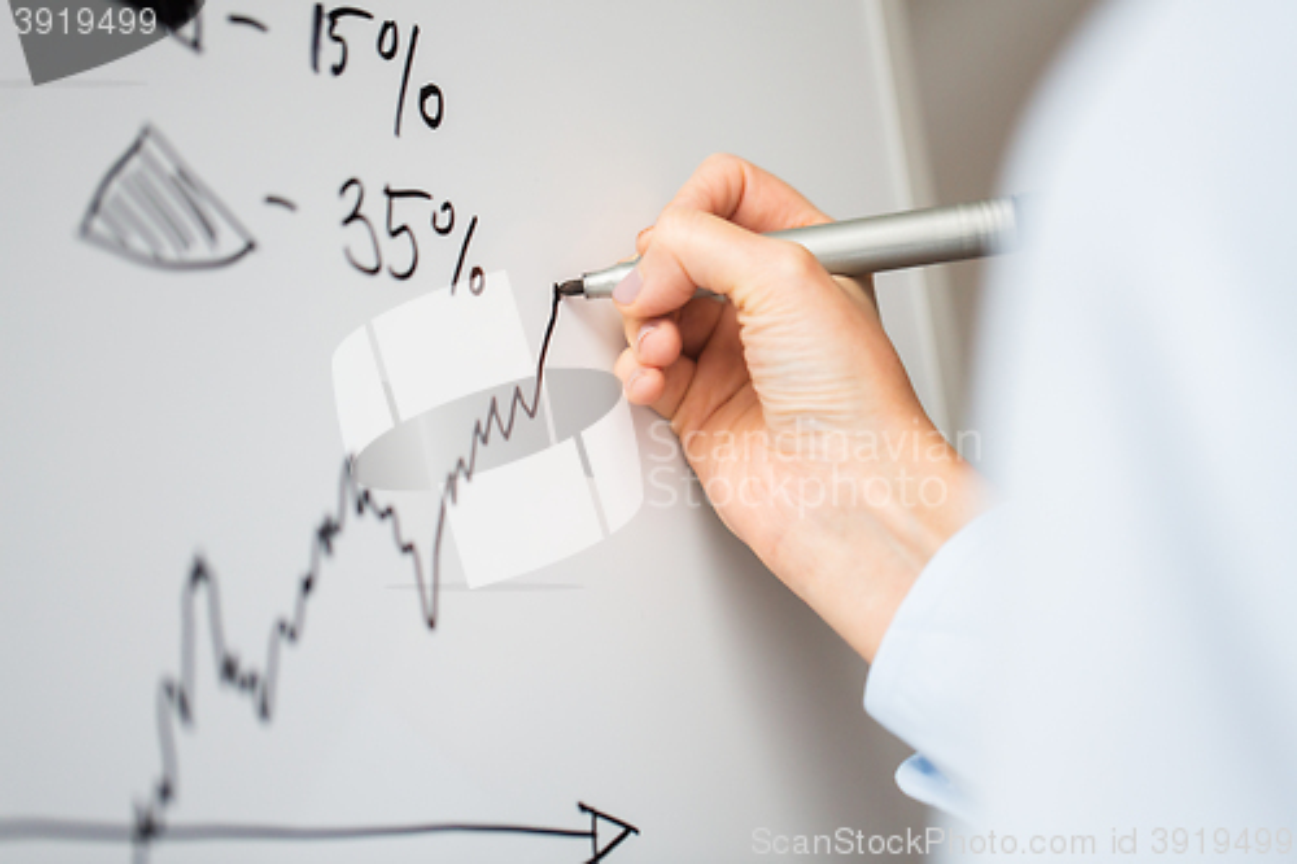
**Before I pick it up, is the silver pen barrel wider than 2.4 cm? Answer yes or no.**
No

